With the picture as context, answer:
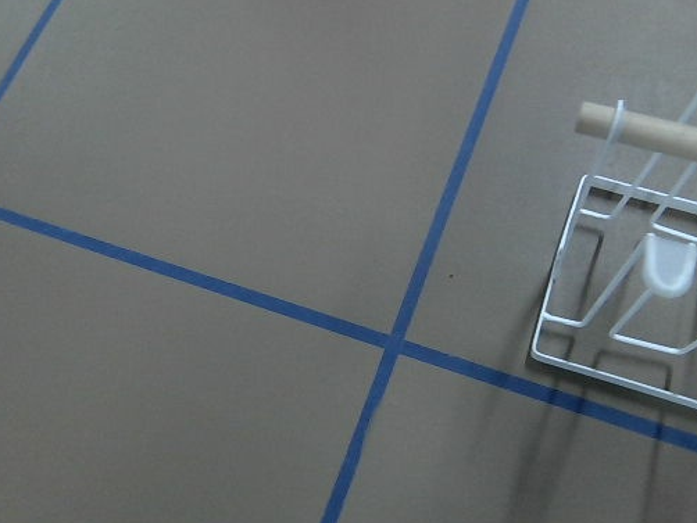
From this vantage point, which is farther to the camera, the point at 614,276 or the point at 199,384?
the point at 199,384

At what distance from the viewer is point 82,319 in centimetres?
47.2

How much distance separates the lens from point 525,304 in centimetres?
41.7

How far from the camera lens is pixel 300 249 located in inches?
18.14

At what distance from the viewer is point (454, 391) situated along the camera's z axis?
0.41m

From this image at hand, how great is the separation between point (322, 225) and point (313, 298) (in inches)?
2.19

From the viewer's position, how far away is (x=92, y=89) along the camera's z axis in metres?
0.55

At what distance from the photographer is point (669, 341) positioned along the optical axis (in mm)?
391

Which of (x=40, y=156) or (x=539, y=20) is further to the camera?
(x=40, y=156)

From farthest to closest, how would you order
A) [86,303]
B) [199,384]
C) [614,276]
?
[86,303], [199,384], [614,276]

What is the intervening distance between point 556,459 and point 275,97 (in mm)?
336

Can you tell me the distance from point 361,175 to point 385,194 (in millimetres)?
24

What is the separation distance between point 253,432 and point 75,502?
0.406ft

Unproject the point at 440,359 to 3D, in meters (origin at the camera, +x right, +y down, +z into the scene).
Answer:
(0.060, 0.064, 0.415)

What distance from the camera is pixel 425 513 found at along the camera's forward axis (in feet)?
1.26

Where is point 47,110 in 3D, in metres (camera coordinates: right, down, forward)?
(-0.249, -0.126, 0.547)

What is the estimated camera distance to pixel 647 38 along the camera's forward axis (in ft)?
1.54

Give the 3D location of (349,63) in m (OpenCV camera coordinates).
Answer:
(0.001, -0.158, 0.511)

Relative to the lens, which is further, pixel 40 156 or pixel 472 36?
pixel 40 156

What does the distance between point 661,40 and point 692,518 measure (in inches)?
13.17

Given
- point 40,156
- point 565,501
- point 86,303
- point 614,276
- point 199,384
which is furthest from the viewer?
point 40,156

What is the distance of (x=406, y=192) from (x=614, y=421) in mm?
206

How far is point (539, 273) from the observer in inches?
16.62
